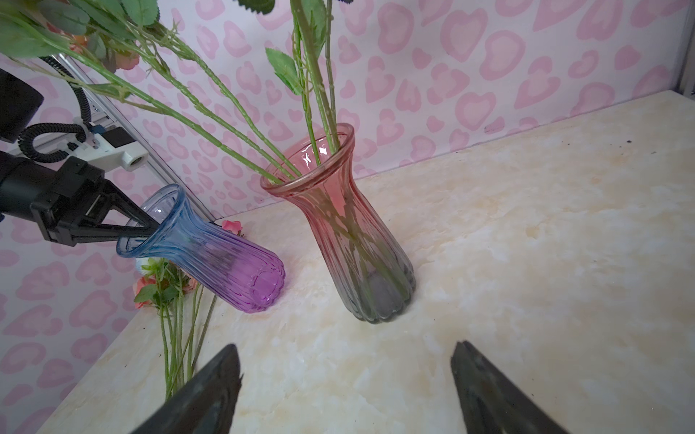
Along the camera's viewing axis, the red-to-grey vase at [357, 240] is 10.0 in out.
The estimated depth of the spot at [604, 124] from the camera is 15.3 in.
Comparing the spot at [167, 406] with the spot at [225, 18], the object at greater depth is the spot at [225, 18].
